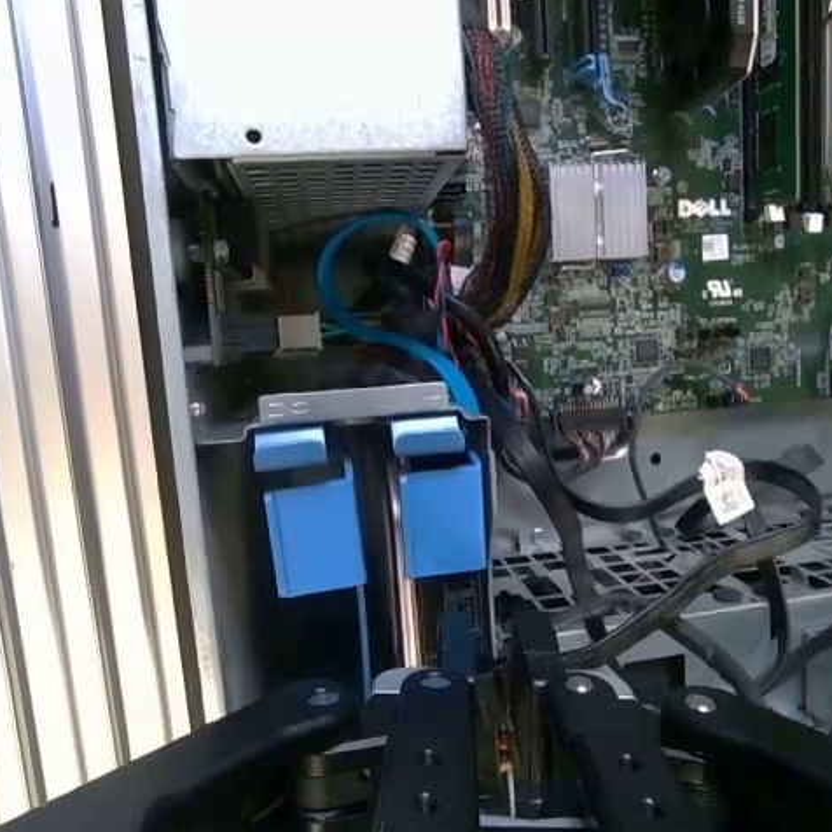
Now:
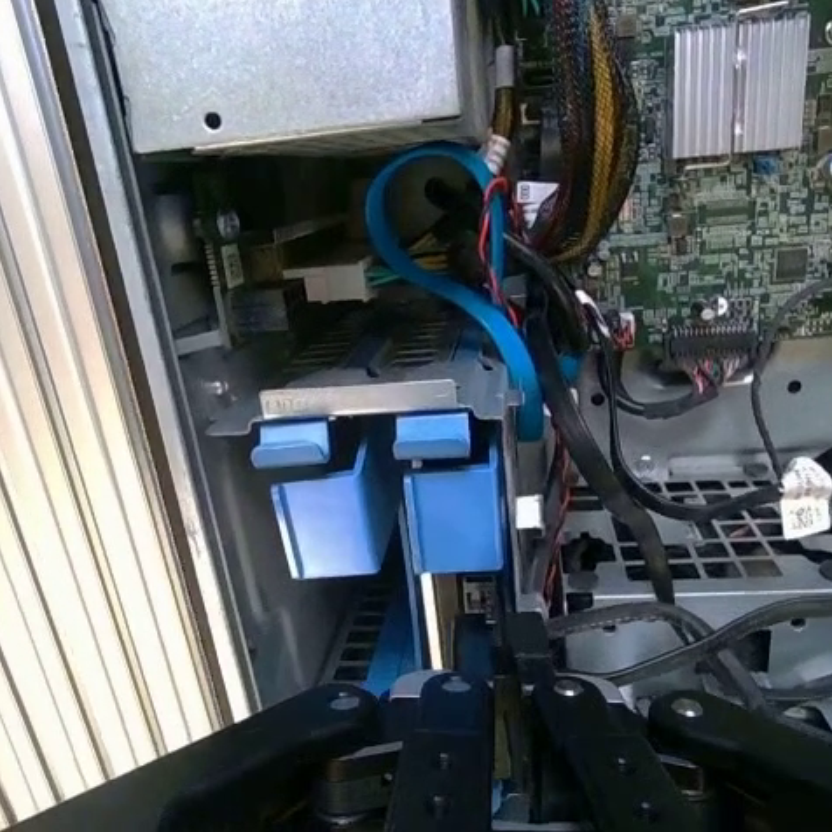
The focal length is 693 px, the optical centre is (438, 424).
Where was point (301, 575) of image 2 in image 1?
[286, 593]
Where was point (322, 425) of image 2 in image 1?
[319, 430]
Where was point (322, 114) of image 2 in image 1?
[354, 139]
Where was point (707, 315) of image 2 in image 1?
[587, 391]
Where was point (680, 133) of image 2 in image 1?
[557, 241]
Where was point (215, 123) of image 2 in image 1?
[256, 138]
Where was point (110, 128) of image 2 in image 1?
[159, 133]
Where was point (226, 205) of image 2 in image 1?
[219, 236]
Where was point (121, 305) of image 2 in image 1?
[143, 295]
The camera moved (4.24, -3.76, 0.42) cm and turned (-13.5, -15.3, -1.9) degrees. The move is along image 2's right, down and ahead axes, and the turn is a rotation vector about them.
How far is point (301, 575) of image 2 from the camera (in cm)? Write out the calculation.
Match in image 1: (286, 593)
Lens distortion: small
Corrected for the turn = (286, 593) rotated by (13.5, 15.3, 1.9) degrees = (473, 422)
Shift in x = 473 − 301 = 172 px
Pixels from centre = 473 − 438 = 35 px
Depth = (focal length × move right − pixels from centre × move ahead) ÷ shift = (693 × 4.24 − 35 × 0.42) ÷ 172 = (2938.32 − 14.7) ÷ 172 = 2923.62 ÷ 172 = 17.0 cm
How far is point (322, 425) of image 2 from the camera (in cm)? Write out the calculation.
Match in image 1: (319, 430)
Lens distortion: small
Corrected for the turn = (319, 430) rotated by (13.5, 15.3, 1.9) degrees = (508, 263)
Shift in x = 508 − 322 = 186 px
Pixels from centre = 508 − 438 = 70 px
Depth = (focal length × move right − pixels from centre × move ahead) ÷ shift = (693 × 4.24 − 70 × 0.42) ÷ 186 = (2938.32 − 29.4) ÷ 186 = 2908.92 ÷ 186 = 15.6 cm
